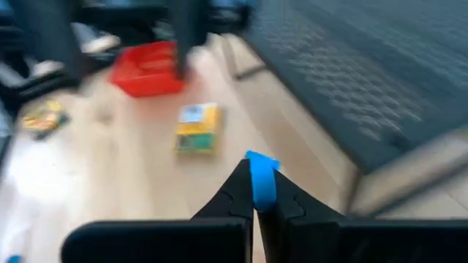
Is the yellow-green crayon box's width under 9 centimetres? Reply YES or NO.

YES

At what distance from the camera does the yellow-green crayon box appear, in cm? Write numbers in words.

Forty centimetres

